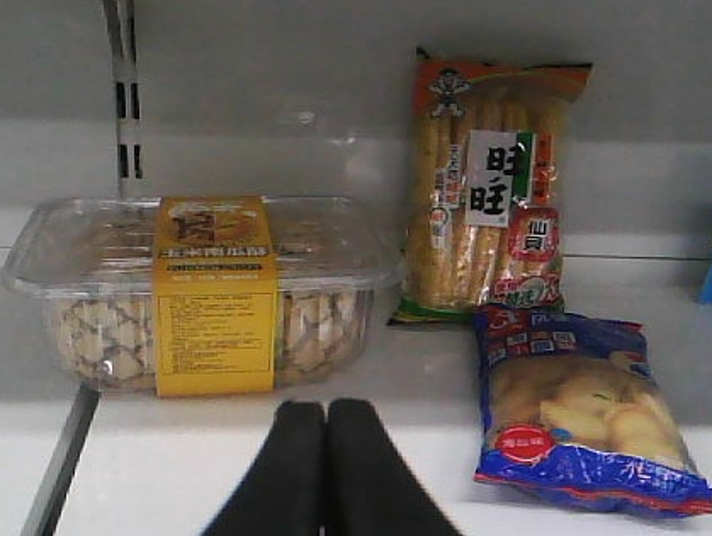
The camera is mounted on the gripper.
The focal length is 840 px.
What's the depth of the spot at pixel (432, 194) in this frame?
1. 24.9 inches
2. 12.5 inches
1. 24.9 inches
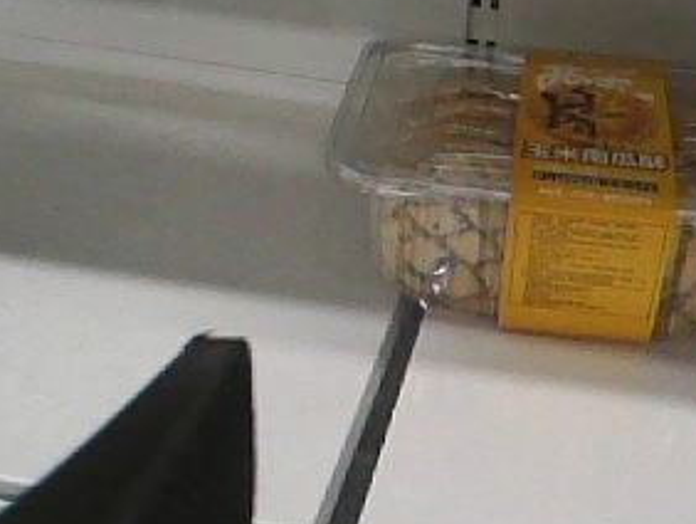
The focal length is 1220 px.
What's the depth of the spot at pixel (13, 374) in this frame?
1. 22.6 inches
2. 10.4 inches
1. 22.6 inches
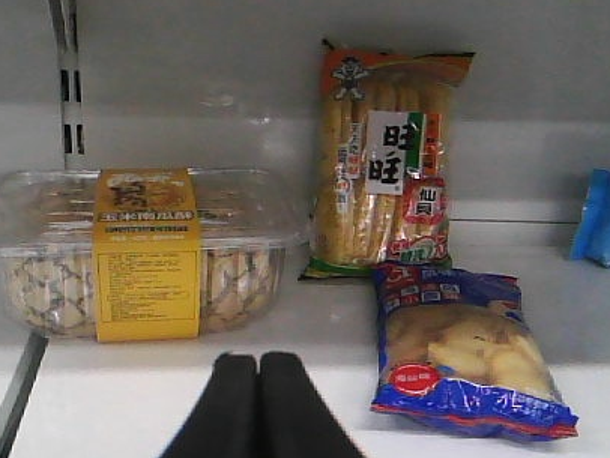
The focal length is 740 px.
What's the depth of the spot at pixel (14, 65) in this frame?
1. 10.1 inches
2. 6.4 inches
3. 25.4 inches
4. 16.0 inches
3. 25.4 inches
